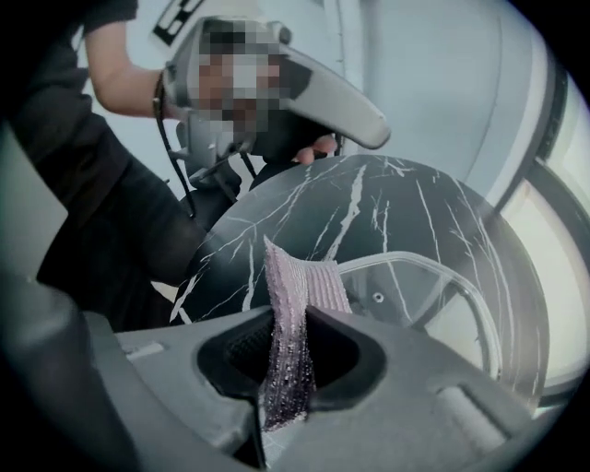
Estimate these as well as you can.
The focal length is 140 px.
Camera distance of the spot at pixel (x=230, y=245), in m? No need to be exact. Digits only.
0.21
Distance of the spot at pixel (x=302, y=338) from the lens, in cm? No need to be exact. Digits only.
9
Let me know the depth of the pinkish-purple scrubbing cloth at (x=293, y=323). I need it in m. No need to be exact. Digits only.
0.08
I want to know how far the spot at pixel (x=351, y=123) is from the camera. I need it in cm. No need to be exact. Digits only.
7
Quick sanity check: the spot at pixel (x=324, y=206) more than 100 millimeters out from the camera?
yep
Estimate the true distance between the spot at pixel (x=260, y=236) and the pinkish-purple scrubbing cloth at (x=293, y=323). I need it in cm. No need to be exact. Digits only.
15
